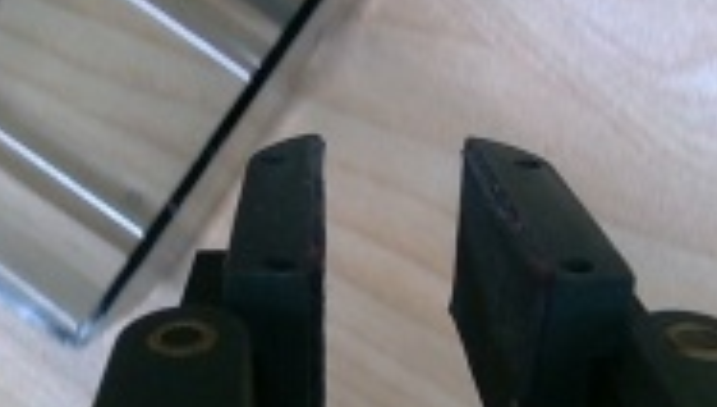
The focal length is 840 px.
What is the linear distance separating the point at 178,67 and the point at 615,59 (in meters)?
0.086

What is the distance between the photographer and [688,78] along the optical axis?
16.5 centimetres

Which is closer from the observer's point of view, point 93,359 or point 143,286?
point 143,286

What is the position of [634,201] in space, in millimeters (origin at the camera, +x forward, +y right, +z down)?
(166, 54, 0)

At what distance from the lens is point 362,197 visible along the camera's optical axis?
0.542 ft

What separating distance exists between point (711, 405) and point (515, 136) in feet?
0.347

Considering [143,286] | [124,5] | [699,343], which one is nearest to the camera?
[699,343]

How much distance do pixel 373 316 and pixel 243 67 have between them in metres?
0.056

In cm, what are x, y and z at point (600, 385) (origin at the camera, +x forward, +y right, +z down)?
(7.6, 2.2, 1.6)

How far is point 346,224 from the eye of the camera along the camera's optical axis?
165mm

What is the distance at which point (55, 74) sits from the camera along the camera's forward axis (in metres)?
0.163

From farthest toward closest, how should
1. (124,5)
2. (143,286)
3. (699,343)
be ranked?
(124,5) → (143,286) → (699,343)

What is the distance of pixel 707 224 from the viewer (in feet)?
0.545

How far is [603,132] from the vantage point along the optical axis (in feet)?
0.543

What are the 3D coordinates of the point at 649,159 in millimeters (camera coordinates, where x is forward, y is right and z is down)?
(166, 57, -9)

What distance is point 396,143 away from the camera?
16.5 cm

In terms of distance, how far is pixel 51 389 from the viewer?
0.165 metres

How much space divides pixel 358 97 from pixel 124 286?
65mm

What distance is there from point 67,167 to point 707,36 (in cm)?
12.9

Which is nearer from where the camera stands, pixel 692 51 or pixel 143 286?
pixel 143 286

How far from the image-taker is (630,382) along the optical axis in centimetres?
7.1

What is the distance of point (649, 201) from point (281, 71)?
82 mm

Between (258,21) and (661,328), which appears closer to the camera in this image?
(661,328)
